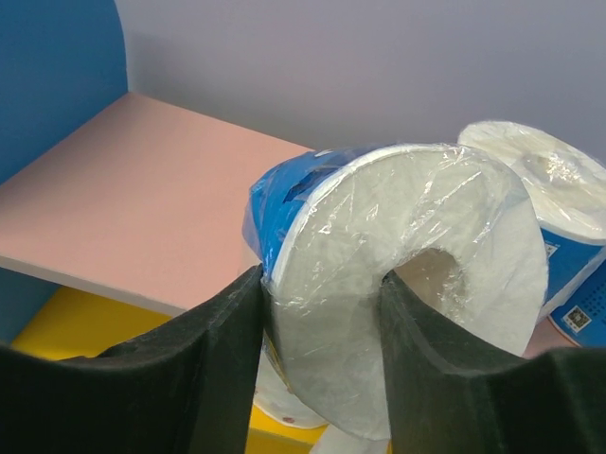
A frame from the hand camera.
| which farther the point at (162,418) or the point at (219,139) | the point at (219,139) |
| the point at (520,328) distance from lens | 0.150 m |
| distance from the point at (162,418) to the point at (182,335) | 0.024 m |
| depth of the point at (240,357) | 0.110 m |
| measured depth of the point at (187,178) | 0.316 m |
